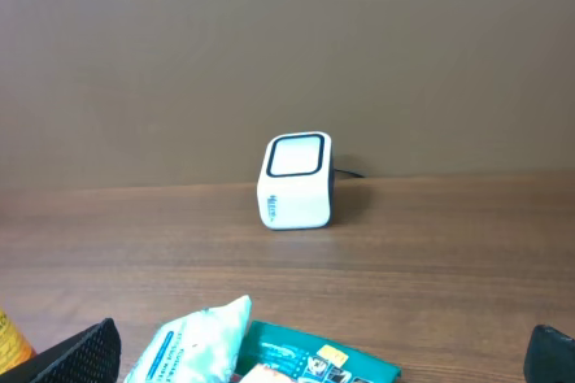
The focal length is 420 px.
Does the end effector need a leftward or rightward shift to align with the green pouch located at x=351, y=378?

With the gripper as reference, the green pouch located at x=351, y=378 sits to the right.

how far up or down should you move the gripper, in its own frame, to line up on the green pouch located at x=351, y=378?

The gripper's vertical error to the green pouch located at x=351, y=378, expressed in its own frame, is 16.7 centimetres down.

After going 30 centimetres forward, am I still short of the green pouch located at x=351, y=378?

No.

